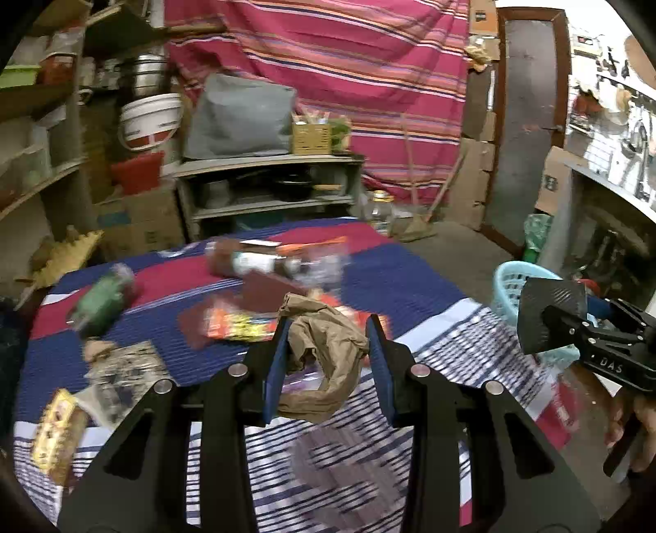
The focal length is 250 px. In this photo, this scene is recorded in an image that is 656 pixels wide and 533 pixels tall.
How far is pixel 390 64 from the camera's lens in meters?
1.12

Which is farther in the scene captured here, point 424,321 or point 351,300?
point 351,300

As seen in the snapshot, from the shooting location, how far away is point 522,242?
1387mm

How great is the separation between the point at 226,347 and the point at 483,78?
213.2cm

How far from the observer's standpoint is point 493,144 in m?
1.39

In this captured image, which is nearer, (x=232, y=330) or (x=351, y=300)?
(x=232, y=330)

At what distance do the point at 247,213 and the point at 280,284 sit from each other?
87.7 centimetres

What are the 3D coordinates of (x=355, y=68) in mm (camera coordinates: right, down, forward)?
(147, -1044, 1076)

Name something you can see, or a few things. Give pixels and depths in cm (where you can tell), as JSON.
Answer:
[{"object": "brown bottle", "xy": [246, 263]}, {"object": "green bottle", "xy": [101, 301]}, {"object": "crumpled brown paper bag", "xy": [328, 353], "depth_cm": 9.9}, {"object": "table", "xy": [410, 287], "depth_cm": 34.8}, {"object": "light blue basket", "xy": [506, 287]}, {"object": "grey crumpled wrapper", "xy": [119, 369]}]

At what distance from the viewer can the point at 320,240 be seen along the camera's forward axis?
44.1 cm

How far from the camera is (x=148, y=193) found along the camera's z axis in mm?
669

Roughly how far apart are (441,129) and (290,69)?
1067mm

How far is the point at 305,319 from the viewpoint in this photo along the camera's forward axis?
110mm

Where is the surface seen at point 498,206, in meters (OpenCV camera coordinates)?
(1.245, -0.397, 1.516)

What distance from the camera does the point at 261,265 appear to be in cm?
32.9

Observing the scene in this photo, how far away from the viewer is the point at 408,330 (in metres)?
0.28

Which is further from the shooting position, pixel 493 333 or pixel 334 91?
pixel 334 91

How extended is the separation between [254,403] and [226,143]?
1056 millimetres
